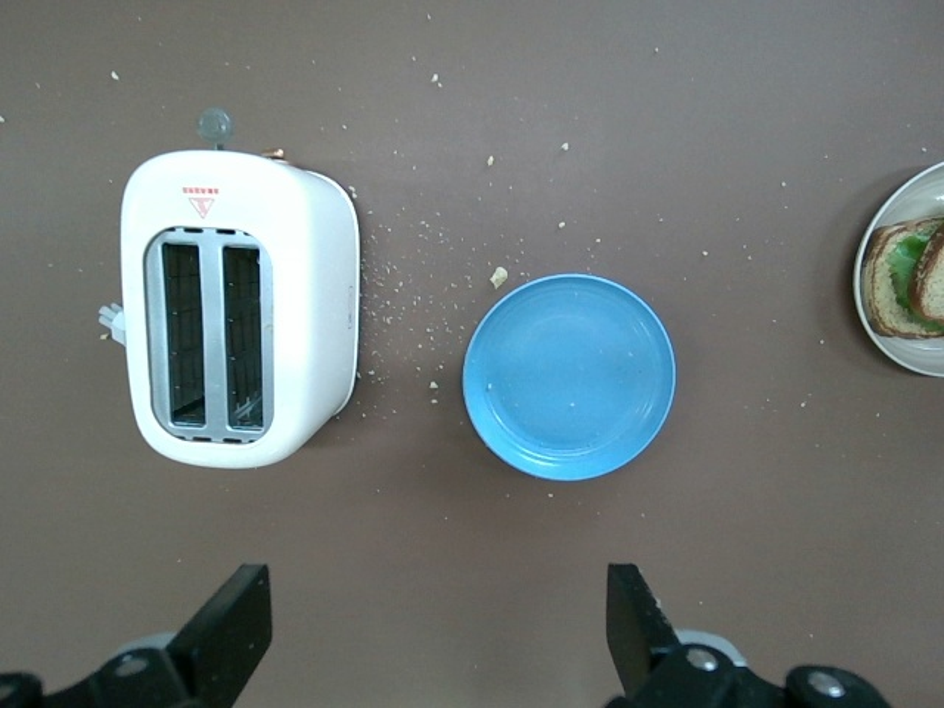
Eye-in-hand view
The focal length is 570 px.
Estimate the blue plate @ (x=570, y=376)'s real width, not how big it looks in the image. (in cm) about 19.8 cm
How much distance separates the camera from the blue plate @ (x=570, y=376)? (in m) about 0.552 m
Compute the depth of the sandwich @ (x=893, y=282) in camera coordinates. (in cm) about 50.5 cm
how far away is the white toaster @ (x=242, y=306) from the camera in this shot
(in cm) about 41.2 cm
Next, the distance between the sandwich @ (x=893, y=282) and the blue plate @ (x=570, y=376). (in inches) about 11.7 in
